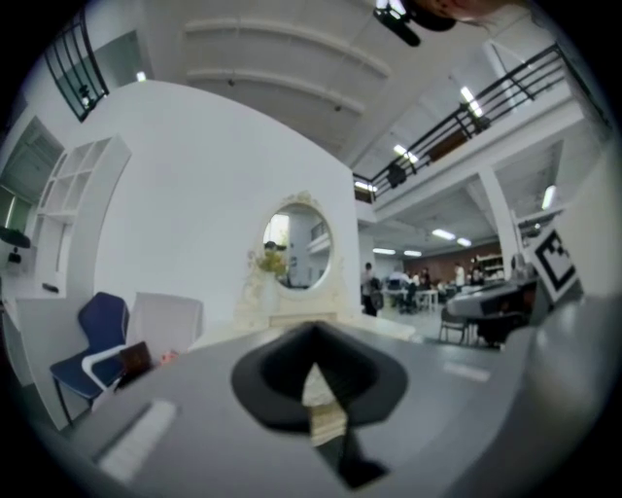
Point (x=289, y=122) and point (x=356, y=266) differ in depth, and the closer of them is point (x=356, y=266).
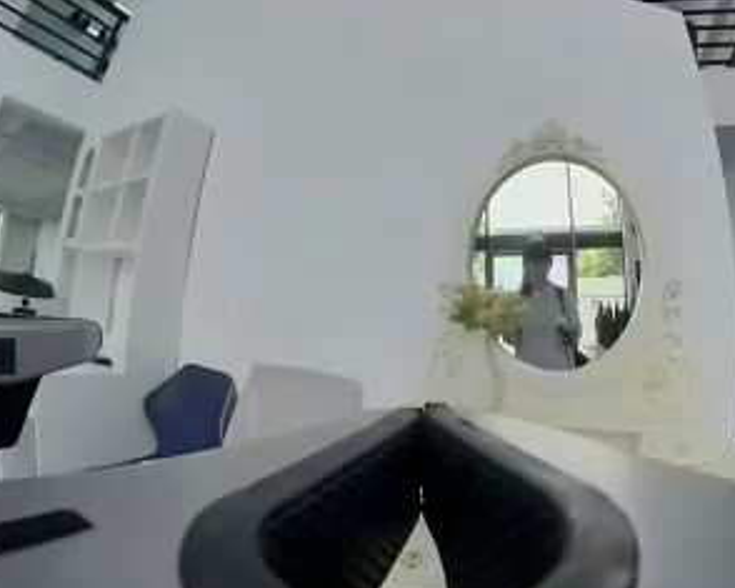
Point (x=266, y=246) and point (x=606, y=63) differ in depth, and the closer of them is point (x=606, y=63).
